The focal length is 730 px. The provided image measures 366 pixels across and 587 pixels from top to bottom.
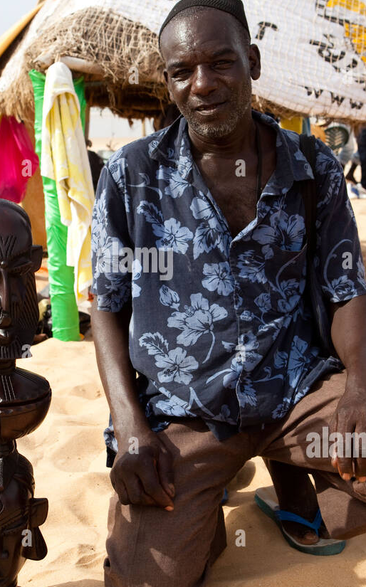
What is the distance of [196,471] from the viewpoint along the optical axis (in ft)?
7.27

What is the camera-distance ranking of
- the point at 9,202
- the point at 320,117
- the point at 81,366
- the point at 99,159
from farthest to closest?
1. the point at 99,159
2. the point at 320,117
3. the point at 81,366
4. the point at 9,202

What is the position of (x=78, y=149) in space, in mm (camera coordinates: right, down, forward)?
(-648, -899, 4507)

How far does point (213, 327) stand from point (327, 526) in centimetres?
70

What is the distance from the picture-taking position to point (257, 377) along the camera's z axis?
87.6 inches

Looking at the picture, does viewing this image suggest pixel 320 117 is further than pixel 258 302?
Yes

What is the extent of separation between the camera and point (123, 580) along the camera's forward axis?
83.2 inches

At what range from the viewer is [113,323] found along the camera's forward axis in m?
2.31

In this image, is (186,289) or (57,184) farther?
(57,184)

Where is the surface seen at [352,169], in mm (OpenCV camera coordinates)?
(2882, -2110, 12660)

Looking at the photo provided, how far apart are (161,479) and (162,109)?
4625mm

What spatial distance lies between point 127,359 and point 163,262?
0.33 metres

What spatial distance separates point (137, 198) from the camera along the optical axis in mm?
2275

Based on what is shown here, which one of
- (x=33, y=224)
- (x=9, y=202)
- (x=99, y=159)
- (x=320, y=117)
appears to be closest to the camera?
(x=9, y=202)

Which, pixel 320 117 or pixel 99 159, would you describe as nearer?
pixel 320 117

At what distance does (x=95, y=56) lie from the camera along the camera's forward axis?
4399mm

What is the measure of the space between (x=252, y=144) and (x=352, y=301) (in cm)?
59

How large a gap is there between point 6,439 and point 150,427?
498mm

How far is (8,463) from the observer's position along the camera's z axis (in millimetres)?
1930

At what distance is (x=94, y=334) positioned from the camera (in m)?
2.32

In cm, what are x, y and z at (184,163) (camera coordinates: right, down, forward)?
(0, -41, 228)

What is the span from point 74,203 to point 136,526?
2779 millimetres

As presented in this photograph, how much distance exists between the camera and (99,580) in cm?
229
